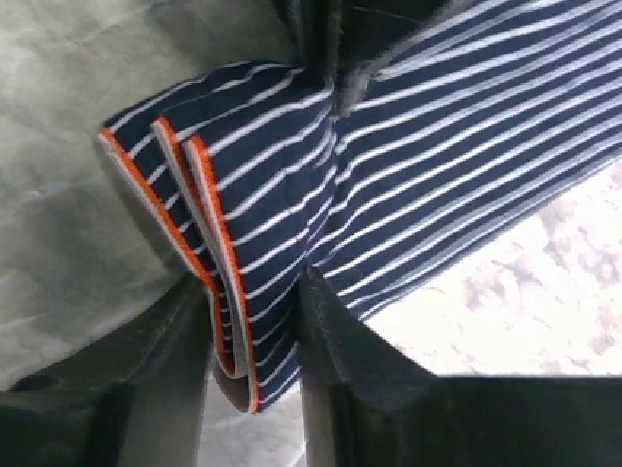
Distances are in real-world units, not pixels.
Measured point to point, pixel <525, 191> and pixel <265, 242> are 0.10m apart.
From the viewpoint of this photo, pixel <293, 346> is 0.14m away.
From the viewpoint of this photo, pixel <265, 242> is 0.12m away.
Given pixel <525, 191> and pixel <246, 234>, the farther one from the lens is pixel <525, 191>.
